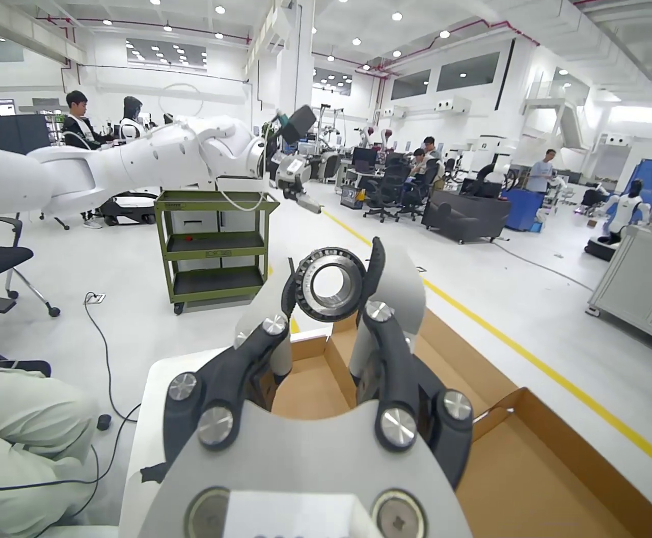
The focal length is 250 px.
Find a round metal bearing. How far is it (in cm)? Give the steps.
Position in the image: (331, 308)
Edge pixels: (320, 320), (336, 247)
Span in pixels = sqrt((336 - 320)^2 + (320 - 247)^2) = 75 px
Physical span ≈ 3.6 cm
Distance = focal length * physical span / span in pixels = 250 * 3.6 / 75 = 12.0 cm
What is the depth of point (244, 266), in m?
1.96
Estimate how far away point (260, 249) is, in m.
1.61
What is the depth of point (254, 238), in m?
1.73
